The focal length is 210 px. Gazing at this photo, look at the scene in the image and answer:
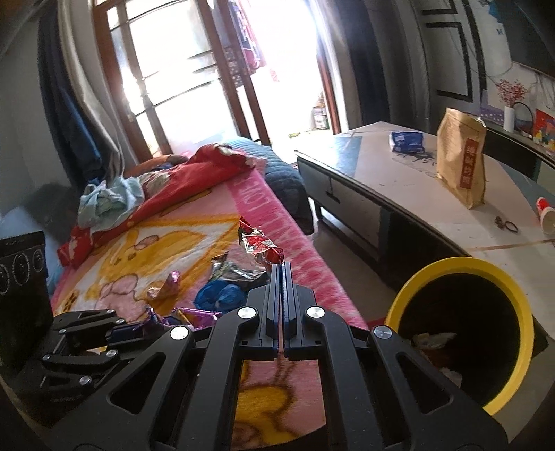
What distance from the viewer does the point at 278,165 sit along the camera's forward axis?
857 mm

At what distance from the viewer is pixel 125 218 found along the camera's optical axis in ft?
1.735

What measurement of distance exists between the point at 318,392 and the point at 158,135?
1787mm

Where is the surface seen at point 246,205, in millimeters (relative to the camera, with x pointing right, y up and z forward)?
(-66, 34, 451)

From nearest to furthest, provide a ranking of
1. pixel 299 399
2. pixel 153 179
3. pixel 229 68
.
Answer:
pixel 299 399 → pixel 153 179 → pixel 229 68

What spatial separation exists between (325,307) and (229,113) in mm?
1689

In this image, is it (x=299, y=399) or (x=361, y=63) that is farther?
(x=361, y=63)

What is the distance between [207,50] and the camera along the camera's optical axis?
1.197m

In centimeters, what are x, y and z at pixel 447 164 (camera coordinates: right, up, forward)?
(50.1, 16.7, 46.6)

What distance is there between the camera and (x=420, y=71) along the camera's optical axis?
122.5 cm

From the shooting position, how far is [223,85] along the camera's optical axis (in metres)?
1.363

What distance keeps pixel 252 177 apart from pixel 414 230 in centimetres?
46.2

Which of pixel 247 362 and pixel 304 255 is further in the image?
pixel 304 255

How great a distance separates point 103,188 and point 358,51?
1910mm

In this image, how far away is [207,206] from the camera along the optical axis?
0.496 metres

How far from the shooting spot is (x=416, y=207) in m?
0.500

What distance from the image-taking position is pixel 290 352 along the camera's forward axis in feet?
0.222
